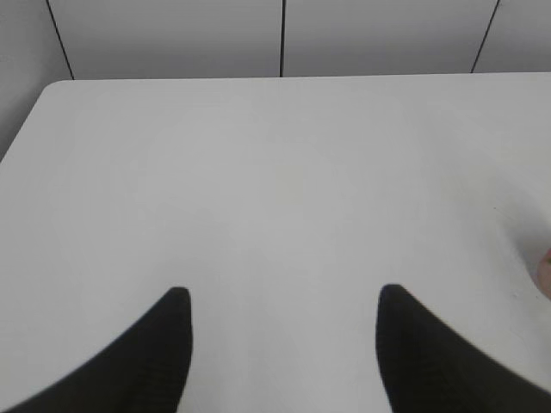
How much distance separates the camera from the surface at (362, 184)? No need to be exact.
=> Depth: 52 cm.
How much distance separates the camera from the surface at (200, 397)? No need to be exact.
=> Depth: 35 cm.
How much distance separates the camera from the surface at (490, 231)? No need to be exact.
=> Depth: 48 cm.
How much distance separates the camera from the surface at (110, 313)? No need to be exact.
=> Depth: 40 cm.
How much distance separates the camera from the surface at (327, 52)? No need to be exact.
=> Depth: 72 cm.
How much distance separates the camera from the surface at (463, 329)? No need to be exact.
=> Depth: 39 cm.
